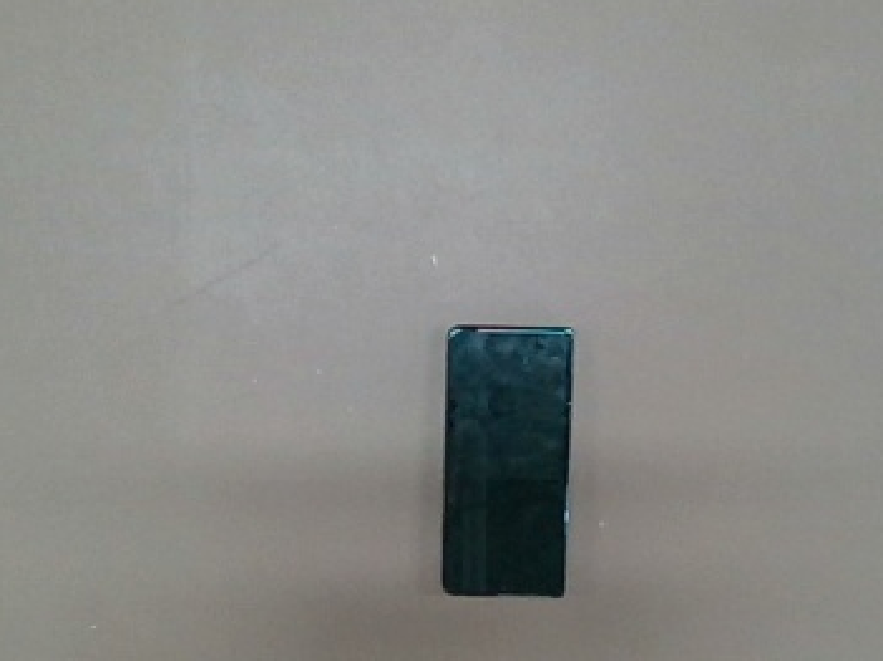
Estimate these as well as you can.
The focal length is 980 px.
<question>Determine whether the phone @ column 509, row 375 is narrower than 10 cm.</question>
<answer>Yes</answer>
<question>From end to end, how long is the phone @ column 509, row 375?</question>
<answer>15.5 cm</answer>
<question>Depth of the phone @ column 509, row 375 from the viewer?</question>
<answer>55.6 cm</answer>
